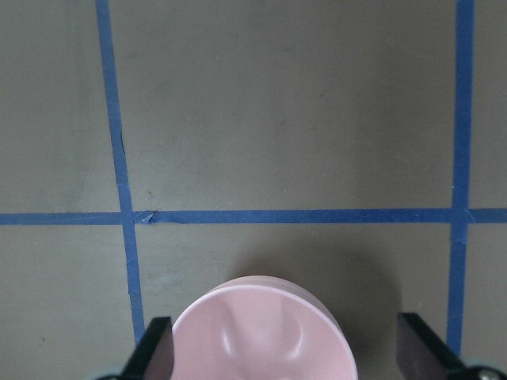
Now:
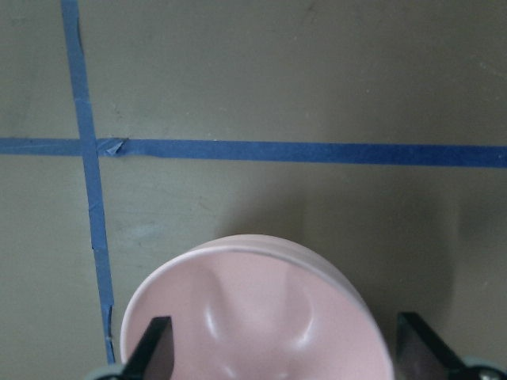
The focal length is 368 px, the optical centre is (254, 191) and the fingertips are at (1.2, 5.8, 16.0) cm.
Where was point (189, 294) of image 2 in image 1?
[209, 323]
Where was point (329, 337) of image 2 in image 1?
[313, 350]
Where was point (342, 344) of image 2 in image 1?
[322, 354]
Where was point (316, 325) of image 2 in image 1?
[304, 342]
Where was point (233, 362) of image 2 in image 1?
[244, 373]
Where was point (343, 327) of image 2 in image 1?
[322, 341]
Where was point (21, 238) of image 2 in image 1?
[71, 288]
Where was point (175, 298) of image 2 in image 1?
[200, 328]
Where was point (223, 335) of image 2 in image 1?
[236, 353]
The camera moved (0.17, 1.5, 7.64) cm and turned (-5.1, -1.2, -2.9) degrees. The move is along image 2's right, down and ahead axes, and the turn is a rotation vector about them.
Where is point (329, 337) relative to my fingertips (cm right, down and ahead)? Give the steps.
Match in image 1: (313, 350)
Lens distortion: small
Corrected for the turn = (313, 350) rotated by (5.1, 1.2, 2.9) degrees = (312, 316)
Parallax in y = 316 − 337 = -21 px
Pixels from centre = 316 − 191 = 125 px
Depth = (focal length × move down − pixels from centre × move ahead) ÷ parallax = (368 × 1.5 − 125 × 7.64) ÷ (-21) = (552 − 955) ÷ (-21) = -403 ÷ (-21) = 19.2 cm
Right of the camera = (x − centre x) × depth ÷ focal length = (329 − 254) × 19.2 ÷ 368 = 3.9 cm
Down from the camera = (y − centre y) × depth ÷ focal length = (337 − 191) × 19.2 ÷ 368 = 7.6 cm
Offset = (right, down, depth) − fingertips = (3.9, 7.6, 19.2) − (1.2, 5.8, 16.0) = (2.7, 1.8, 3.2) cm
Between the fingers? no
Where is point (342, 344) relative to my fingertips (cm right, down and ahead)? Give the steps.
Match in image 1: (322, 354)
Lens distortion: small
Corrected for the turn = (322, 354) rotated by (5.1, 1.2, 2.9) degrees = (320, 320)
Parallax in y = 320 − 344 = -24 px
Pixels from centre = 320 − 191 = 129 px
Depth = (focal length × move down − pixels from centre × move ahead) ÷ parallax = (368 × 1.5 − 129 × 7.64) ÷ (-24) = (552 − 985.56) ÷ (-24) = -433.56 ÷ (-24) = 18.1 cm
Right of the camera = (x − centre x) × depth ÷ focal length = (342 − 254) × 18.1 ÷ 368 = 4.3 cm
Down from the camera = (y − centre y) × depth ÷ focal length = (344 − 191) × 18.1 ÷ 368 = 7.5 cm
Offset = (right, down, depth) − fingertips = (4.3, 7.5, 18.1) − (1.2, 5.8, 16.0) = (3.1, 1.7, 2.1) cm
Between the fingers? no
